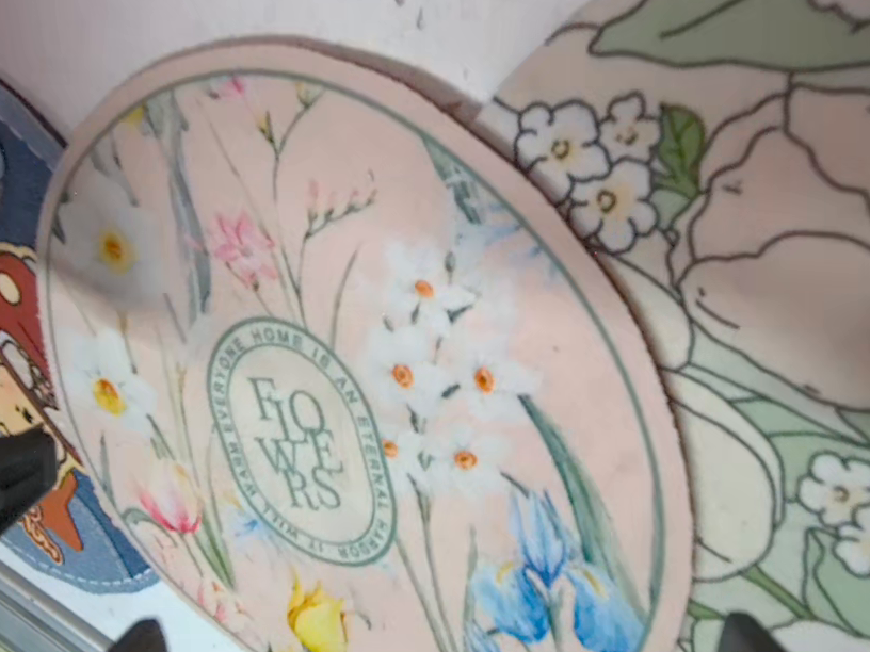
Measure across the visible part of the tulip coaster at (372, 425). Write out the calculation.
Actual size ≈ 18.1 cm
Opposite edges: (69, 151), (674, 650)
Apparent size = sqrt((674 - 69)^2 + (650 - 151)^2) = 784 px
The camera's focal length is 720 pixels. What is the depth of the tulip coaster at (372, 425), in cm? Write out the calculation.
Depth = focal length * actual size / apparent size = 720 * 18.1 / 784 = 16.6 cm
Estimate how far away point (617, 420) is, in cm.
13.8
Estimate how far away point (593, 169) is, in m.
0.126
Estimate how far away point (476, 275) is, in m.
0.143
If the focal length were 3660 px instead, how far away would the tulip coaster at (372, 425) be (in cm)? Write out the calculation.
Depth = focal length * actual size / apparent size = 3660 * 18.1 / 784 = 84.5 cm
